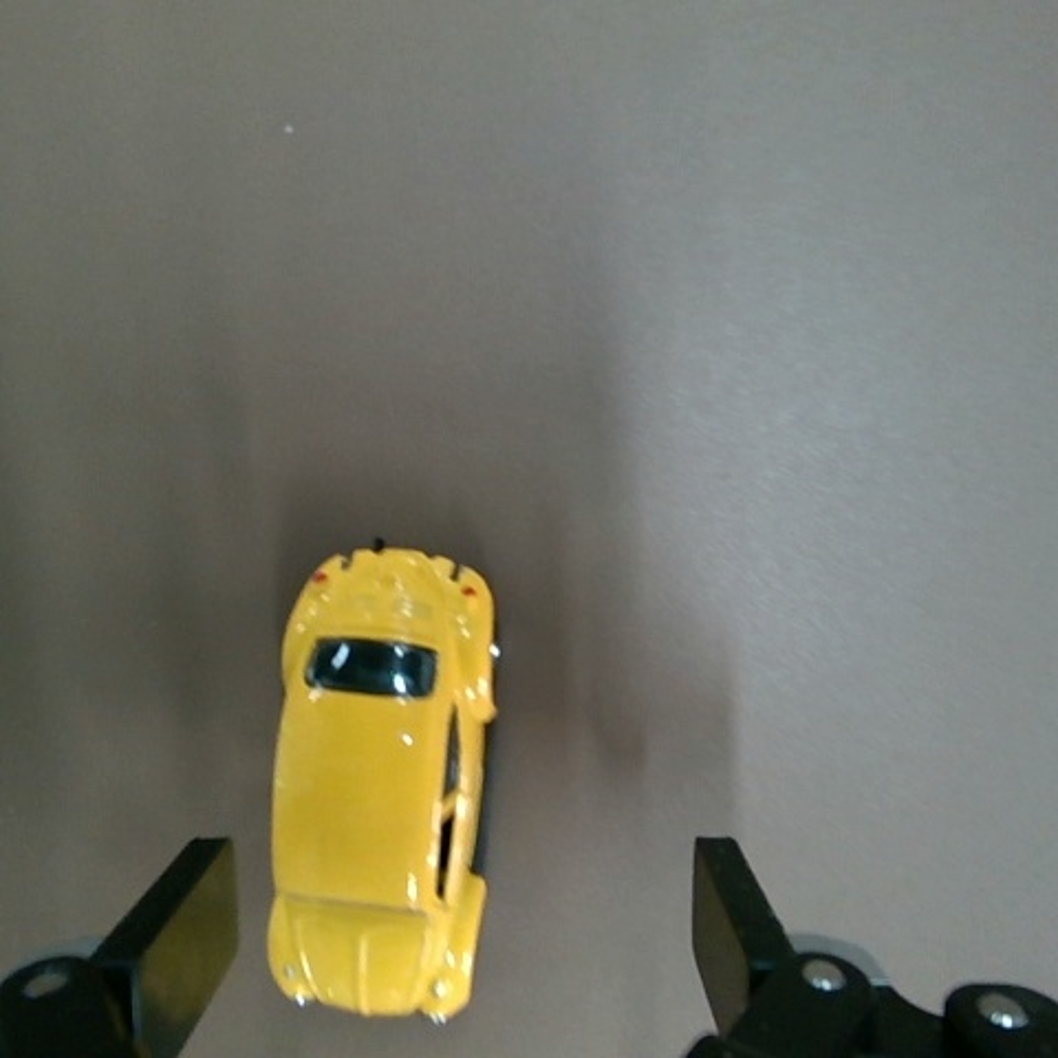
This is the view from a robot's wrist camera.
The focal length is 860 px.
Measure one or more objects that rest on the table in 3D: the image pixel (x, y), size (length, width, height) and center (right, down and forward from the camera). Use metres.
- yellow toy car: [389, 657]; [0.100, 0.045, 0.036]; [-0.032, 0.056, 0.184] m

